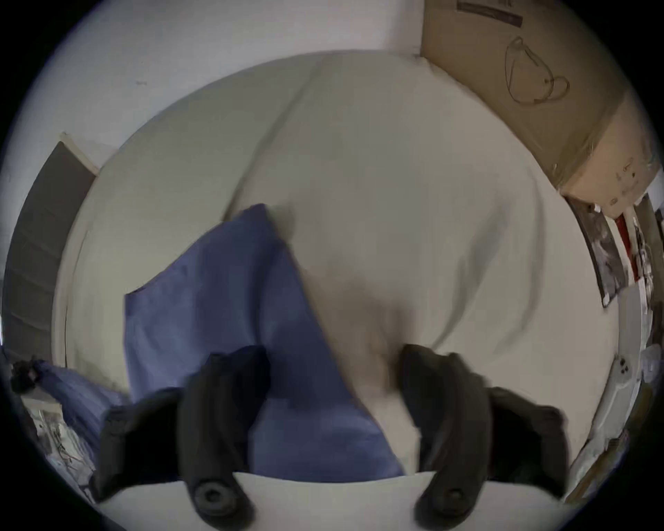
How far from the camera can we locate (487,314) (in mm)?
85

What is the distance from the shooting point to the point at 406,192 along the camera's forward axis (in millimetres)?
111

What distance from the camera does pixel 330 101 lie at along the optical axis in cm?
15.6

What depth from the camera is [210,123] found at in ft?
0.573

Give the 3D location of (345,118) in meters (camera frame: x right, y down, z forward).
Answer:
(0.012, -0.131, 0.142)

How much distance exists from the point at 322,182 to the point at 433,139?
0.105m

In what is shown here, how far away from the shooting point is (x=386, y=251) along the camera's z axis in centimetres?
10.0

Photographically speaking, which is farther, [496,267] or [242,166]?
[242,166]

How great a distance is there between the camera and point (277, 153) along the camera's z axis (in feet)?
0.433

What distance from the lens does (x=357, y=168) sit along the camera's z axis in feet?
0.393

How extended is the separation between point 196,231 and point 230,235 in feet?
0.108

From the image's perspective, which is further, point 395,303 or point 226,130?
point 226,130

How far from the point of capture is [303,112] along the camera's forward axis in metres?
0.152

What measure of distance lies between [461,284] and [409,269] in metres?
0.032

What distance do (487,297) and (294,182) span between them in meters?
0.137

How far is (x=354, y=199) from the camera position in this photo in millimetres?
112

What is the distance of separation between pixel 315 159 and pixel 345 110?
0.077m

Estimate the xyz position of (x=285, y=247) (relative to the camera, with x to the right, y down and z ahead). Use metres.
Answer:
(-0.026, -0.010, 0.106)

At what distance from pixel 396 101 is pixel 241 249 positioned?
0.208 metres

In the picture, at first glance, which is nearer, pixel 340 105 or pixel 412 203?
pixel 412 203

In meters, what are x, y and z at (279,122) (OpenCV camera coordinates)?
(-0.049, -0.135, 0.149)

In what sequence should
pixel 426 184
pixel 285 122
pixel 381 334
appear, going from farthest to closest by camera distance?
pixel 285 122
pixel 426 184
pixel 381 334

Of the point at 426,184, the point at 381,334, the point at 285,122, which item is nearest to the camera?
the point at 381,334
